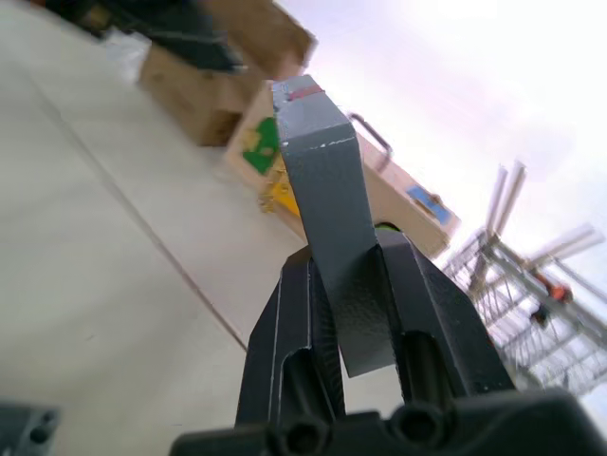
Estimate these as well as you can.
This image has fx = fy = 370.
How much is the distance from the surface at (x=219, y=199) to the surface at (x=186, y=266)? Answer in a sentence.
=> Taking depth into account, the surface at (x=219, y=199) and the surface at (x=186, y=266) are 0.131 m apart.
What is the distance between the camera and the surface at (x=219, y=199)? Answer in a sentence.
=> From the look of it, the surface at (x=219, y=199) is 0.435 m from the camera.
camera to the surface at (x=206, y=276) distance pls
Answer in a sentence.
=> From the look of it, the surface at (x=206, y=276) is 0.333 m from the camera.
